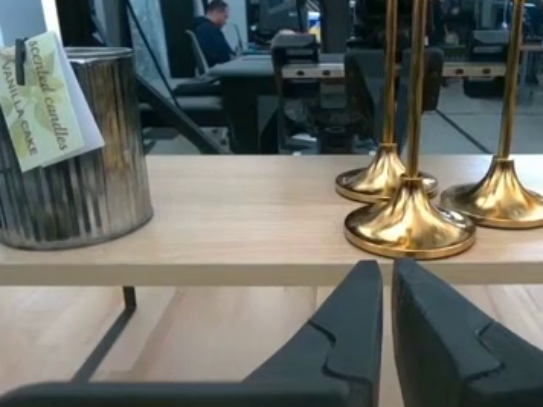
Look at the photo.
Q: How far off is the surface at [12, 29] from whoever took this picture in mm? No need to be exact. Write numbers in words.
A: Four thousand eight hundred fifteen millimetres
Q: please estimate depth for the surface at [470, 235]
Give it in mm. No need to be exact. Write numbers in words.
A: Two hundred twenty-eight millimetres
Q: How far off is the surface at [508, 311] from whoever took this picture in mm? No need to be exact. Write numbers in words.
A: Four hundred twenty-nine millimetres
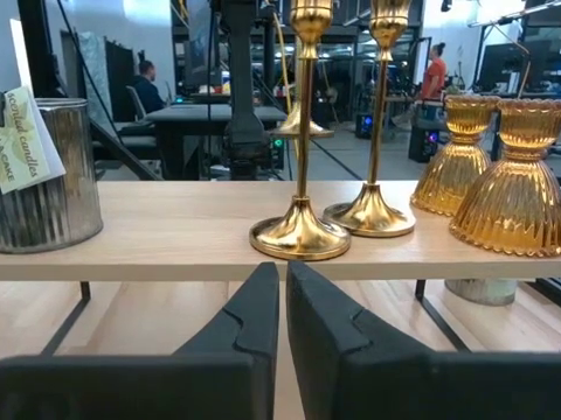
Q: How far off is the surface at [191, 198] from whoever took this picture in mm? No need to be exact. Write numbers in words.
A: Three hundred thirty-eight millimetres
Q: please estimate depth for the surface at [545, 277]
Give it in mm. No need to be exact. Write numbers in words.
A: Two hundred forty-four millimetres
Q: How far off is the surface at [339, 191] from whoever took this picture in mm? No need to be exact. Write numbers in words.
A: Three hundred seventy millimetres
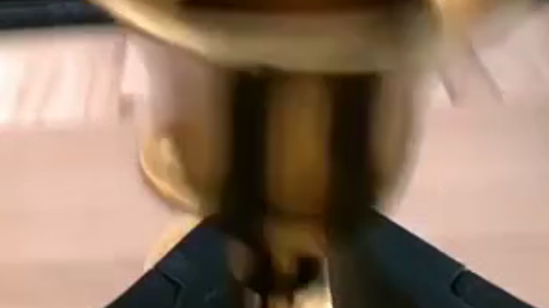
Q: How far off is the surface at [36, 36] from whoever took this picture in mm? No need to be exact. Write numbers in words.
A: Five hundred eighty-two millimetres
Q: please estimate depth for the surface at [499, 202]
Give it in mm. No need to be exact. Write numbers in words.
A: Two hundred thirty-nine millimetres
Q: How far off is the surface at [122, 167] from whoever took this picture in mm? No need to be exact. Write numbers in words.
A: Two hundred fifty millimetres
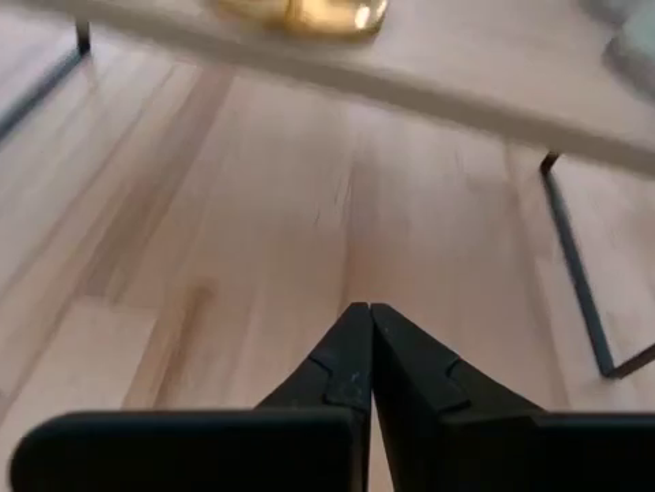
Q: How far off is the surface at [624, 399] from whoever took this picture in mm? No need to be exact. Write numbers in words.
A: Two hundred fifty-seven millimetres
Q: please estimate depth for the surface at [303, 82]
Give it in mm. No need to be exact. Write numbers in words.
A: One hundred forty-three millimetres
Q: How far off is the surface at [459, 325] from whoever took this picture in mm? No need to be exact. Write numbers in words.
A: Two hundred sixty-five millimetres
